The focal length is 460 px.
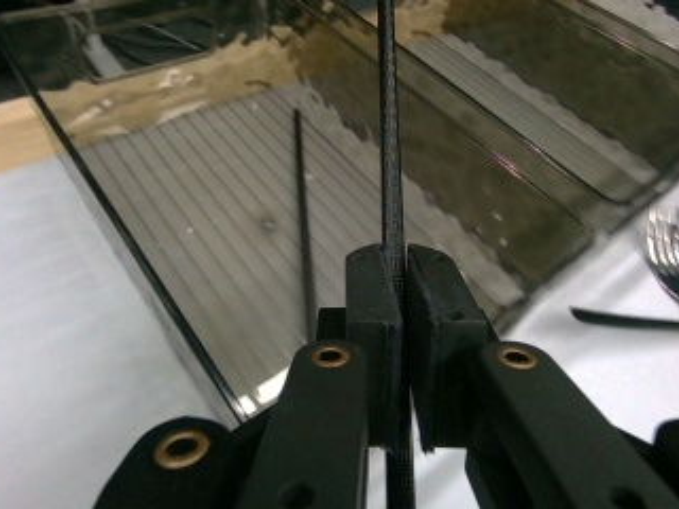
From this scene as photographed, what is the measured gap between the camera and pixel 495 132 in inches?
8.77

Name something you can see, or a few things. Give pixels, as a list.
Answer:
- thin black chopstick (389, 128)

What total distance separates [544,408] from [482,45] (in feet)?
1.354

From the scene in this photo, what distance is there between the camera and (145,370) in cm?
21.0

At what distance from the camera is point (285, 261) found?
25.1 cm

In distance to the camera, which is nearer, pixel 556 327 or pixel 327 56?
pixel 556 327

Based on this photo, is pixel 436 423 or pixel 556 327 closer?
pixel 436 423

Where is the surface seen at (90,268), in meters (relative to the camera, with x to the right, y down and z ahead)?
(-0.127, 0.007, 0.238)

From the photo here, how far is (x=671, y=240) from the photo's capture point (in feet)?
0.959

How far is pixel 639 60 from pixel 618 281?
164mm

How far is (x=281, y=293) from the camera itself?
0.239m

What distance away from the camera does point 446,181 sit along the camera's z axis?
244mm

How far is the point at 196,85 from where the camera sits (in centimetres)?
31.6

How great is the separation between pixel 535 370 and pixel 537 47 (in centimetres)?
37.3

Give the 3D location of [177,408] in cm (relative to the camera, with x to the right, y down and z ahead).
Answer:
(-7.0, 6.7, 20.2)

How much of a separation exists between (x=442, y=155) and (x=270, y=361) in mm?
134

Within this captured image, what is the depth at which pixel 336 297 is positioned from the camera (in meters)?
0.242

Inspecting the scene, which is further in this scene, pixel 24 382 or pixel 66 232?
pixel 66 232
